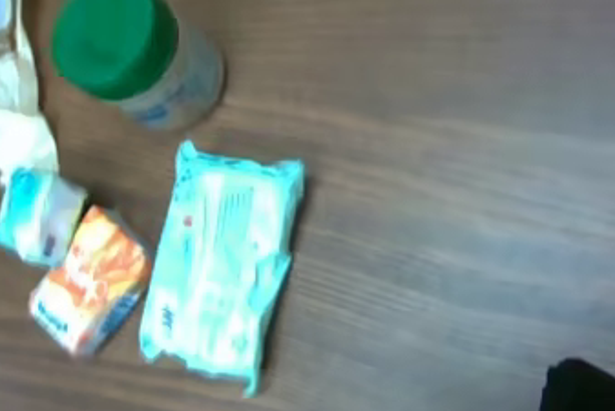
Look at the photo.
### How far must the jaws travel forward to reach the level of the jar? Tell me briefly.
The approach depth from the fingertips to the jar is about 0.219 metres.

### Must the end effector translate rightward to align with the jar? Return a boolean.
false

